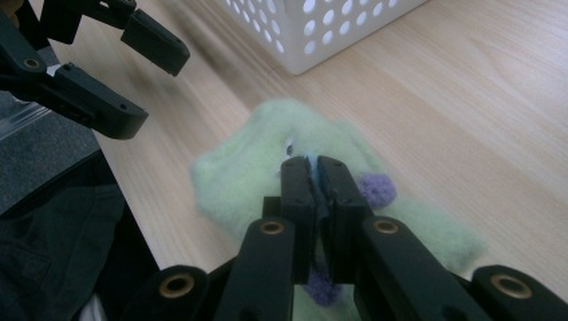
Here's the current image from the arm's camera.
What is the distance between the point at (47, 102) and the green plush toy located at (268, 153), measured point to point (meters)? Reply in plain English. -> Approximately 0.106 meters.
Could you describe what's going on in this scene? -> A black gripper is closed over a soft, pale green plush with purple fuzzy parts on a wooden tabletop. A white basket with holes stands behind it, and another black gripper reaches in from the upper left. Dark fabric and a grey floor can be seen past the table's edge.
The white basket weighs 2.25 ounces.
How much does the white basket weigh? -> 2.25 ounces.
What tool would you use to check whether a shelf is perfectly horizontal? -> A spirit level.
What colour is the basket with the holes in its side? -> White.
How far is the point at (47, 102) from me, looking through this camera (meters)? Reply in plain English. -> It's roughly 0.132 meters from the lens.
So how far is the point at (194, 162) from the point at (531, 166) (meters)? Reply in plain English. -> Roughly 0.194 meters in a straight line.
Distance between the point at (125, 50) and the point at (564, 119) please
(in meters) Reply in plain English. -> About 0.320 meters.
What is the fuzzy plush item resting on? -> It is lying on a light wood-grain table.
